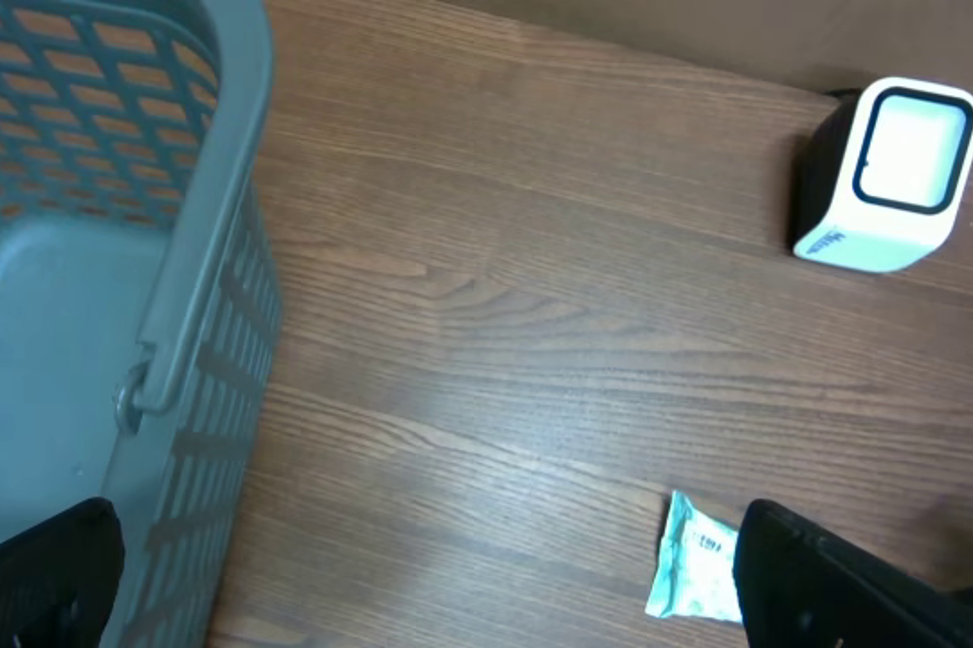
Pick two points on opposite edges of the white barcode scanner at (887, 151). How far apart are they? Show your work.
True size ≈ 14.0 cm
Endpoints: (858, 268), (906, 80)
Size in pixels = √((906 − 858)² + (268 − 80)²) = 194 px
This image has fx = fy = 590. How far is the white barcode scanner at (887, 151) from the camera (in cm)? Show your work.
Distance from the camera = focal length × true size ÷ size in pixels = 590 × 14.0 ÷ 194 = 42.6 cm
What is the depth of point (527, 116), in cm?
51.3
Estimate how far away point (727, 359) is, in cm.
46.2
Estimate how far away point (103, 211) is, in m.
0.448
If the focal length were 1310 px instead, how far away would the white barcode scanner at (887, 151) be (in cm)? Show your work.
Distance from the camera = focal length × true size ÷ size in pixels = 1310 × 14.0 ÷ 194 = 94.5 cm
